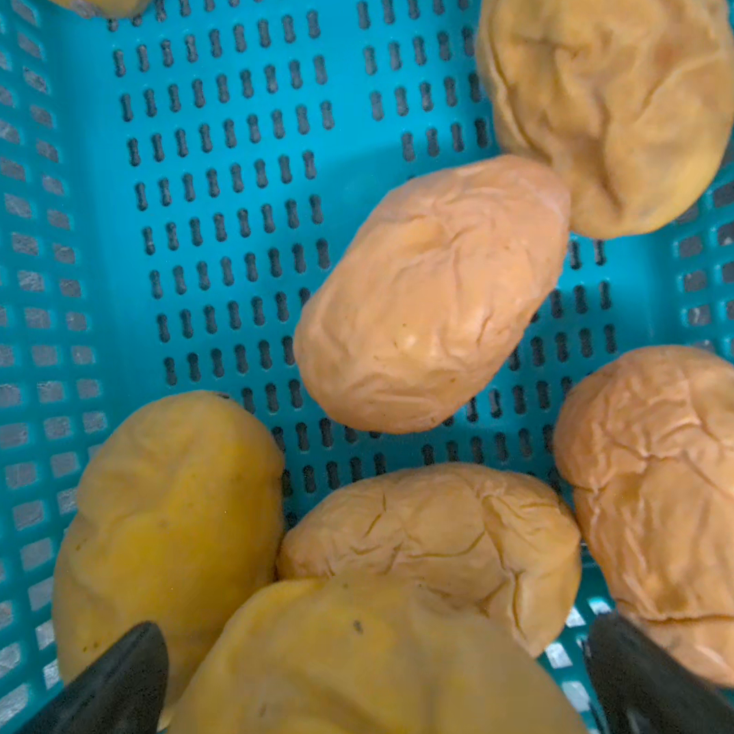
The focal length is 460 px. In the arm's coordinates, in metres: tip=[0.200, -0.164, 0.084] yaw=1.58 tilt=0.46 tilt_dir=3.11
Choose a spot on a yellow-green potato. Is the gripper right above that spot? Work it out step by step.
Yellow-green potato: at (172, 536)
Going straight down, the gripper lands at: (371, 648)
Error right in the image ~ -0.049 m
Error up in the image ~ 0.017 m
Image right, in the arm's axes = (cos(yaw), sin(yaw)) = (cos(1.58), sin(1.58)) = (-0.009, 1.000)
Image up, in the arm's axes = (-sin(yaw), cos(yaw)) = (-1.000, -0.009)
Move = error right * image right + error up * image up = -0.049 * (-0.009, 1.000) + 0.017 * (-1.000, -0.009) = (-0.017, -0.049) m
Target = tip + move = (0.200, -0.164) + (-0.017, -0.049) = (0.183, -0.213) m
Length of the move = sqrt((-0.017)**2 + (-0.049)**2) = 0.052 m
Lined up (within 0.02 m)? 0.052 >= 0.02, so no
